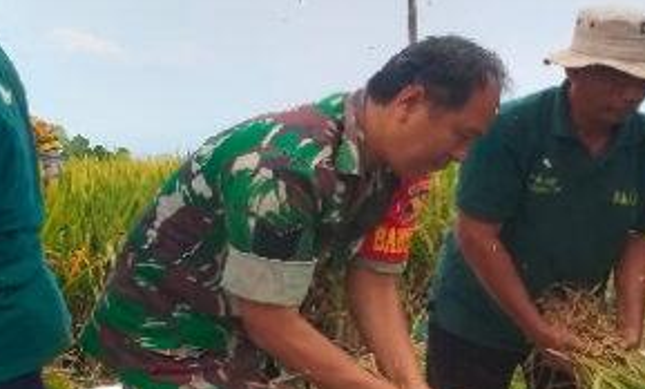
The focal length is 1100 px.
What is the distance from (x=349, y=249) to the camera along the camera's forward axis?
2129mm

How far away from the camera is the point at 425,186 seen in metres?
2.14

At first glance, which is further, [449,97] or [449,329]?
[449,329]

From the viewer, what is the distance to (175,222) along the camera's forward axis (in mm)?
2004

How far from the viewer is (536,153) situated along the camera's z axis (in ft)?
8.46

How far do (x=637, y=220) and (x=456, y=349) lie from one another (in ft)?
1.84

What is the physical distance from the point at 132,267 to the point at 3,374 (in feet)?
1.05

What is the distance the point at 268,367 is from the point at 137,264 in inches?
12.5

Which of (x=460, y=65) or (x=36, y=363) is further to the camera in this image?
(x=36, y=363)

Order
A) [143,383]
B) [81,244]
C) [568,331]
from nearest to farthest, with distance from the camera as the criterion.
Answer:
[143,383] → [568,331] → [81,244]

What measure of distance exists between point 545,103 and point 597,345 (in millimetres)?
594

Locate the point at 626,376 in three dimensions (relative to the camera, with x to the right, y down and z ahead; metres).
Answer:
(0.73, 0.44, 2.59)

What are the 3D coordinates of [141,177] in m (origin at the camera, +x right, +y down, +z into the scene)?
(-1.05, -0.10, 6.64)

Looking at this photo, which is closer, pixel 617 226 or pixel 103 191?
pixel 617 226

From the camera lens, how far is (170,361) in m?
2.03

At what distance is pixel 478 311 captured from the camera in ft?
8.84

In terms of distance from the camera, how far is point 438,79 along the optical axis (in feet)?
5.67

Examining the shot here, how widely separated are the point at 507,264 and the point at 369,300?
1.71 ft

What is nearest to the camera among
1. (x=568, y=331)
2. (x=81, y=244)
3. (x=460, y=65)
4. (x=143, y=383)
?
(x=460, y=65)

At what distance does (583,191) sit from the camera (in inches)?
102

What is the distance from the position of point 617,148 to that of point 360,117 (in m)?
0.95

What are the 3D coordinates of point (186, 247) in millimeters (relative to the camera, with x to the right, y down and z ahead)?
(-239, 94, 2001)

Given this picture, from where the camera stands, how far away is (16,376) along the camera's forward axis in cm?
214
